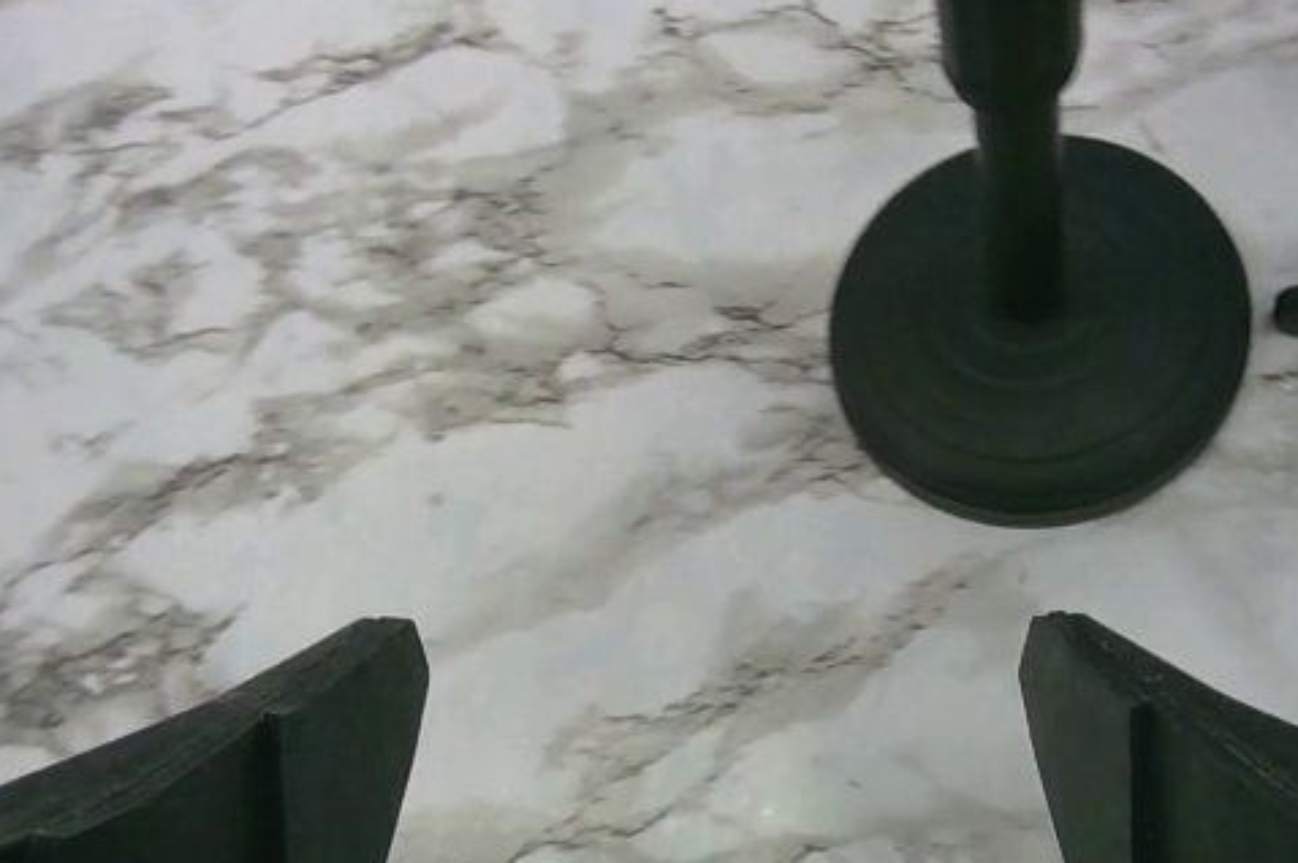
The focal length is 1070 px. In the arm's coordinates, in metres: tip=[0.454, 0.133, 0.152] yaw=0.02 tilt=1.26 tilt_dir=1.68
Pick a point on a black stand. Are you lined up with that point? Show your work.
Black stand: pixel (1044, 313)
Spot straight below the gripper: (886, 764)
Offset right in the image ≈ 0.051 m
Offset up in the image ≈ 0.105 m
Image right, in the arm's axes = (cos(yaw), sin(yaw)) = (cos(0.02), sin(0.02)) = (1.000, 0.020)
Image up, in the arm's axes = (-sin(yaw), cos(yaw)) = (-0.020, 1.000)
Move = offset right × image right + offset up × image up = 0.051 × (1.000, 0.020) + 0.105 × (-0.020, 1.000) = (0.049, 0.106) m
Goal = tip + move = (0.454, 0.133) + (0.049, 0.106) = (0.503, 0.239) m
Length of the move = √(0.049² + 0.106²) = 0.117 m
Lined up (within 0.02 m)? 0.117 ≥ 0.02, so no
